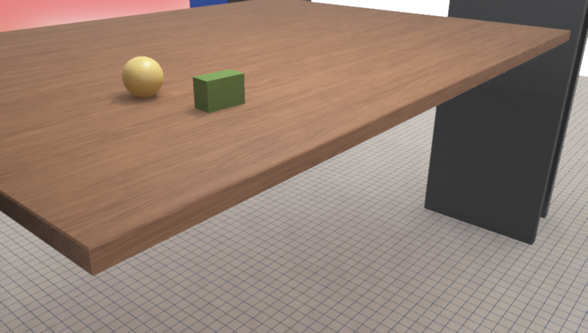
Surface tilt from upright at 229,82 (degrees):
0
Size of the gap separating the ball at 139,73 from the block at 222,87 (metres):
0.077
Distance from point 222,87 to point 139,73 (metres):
0.142
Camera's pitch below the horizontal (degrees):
24
